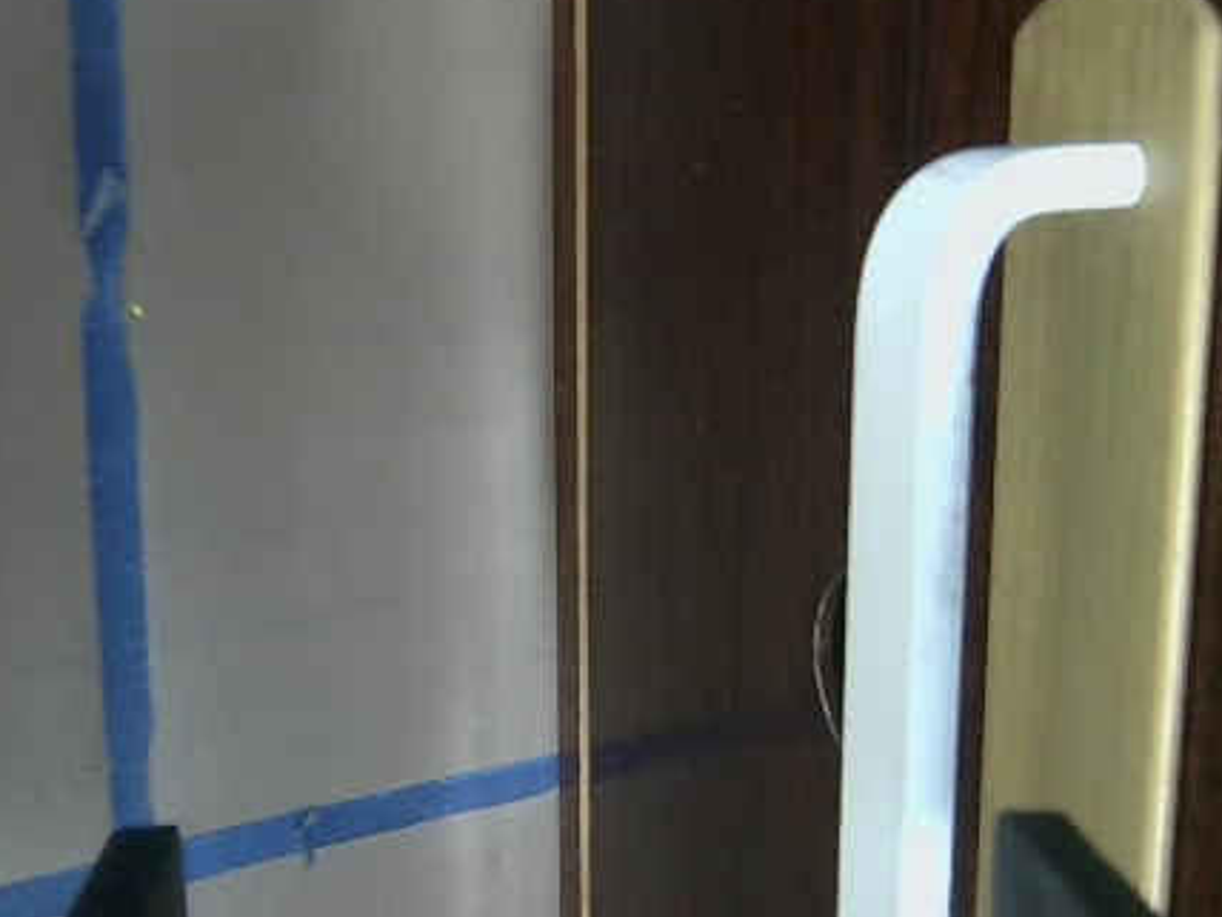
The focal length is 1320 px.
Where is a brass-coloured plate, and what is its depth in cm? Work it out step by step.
Pixel: (1126, 52)
Edges: (994, 506), (1194, 517)
Size in pixels = √((1194 - 994)² + (517 - 506)²) = 200 px
Physical size ≈ 2.5 cm
Depth = focal length × physical size / size in pixels = 1320 × 2.5 / 200 = 16.5 cm
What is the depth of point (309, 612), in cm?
29.1
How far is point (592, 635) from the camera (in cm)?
30.4
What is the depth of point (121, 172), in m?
0.261
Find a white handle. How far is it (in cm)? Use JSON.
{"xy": [940, 232], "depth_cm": 15.8}
